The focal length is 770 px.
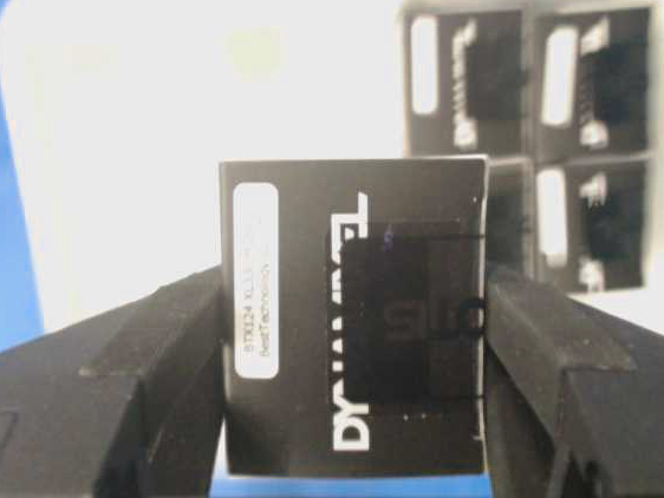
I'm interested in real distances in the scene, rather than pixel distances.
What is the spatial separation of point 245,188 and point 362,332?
32mm

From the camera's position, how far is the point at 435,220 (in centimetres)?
13.3

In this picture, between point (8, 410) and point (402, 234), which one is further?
point (402, 234)

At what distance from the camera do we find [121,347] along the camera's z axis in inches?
3.87

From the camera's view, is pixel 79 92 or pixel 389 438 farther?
pixel 79 92

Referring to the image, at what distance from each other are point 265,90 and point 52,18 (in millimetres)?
96

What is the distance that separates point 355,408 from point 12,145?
267 millimetres

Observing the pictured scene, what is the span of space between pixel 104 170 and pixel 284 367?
0.242m

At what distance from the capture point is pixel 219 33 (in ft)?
1.098

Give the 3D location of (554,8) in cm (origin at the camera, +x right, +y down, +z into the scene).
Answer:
(8.7, -9.4, 30.4)

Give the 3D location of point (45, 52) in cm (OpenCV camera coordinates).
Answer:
(-12.5, -8.6, 33.6)

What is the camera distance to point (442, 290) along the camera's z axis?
0.437 feet

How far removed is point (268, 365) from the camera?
13.6 centimetres

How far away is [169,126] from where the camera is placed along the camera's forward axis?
0.346 m

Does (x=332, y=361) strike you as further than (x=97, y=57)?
No

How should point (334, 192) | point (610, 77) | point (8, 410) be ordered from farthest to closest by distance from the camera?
point (610, 77), point (334, 192), point (8, 410)

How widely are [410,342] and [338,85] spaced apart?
0.221 m

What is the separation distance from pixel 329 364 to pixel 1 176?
266 mm

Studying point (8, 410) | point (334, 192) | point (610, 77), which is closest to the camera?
point (8, 410)

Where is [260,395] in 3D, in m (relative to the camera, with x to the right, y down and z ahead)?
(-0.013, 0.026, 0.136)

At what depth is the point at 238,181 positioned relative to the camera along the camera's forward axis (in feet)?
0.438

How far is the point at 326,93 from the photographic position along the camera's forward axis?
337mm

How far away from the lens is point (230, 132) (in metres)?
0.344
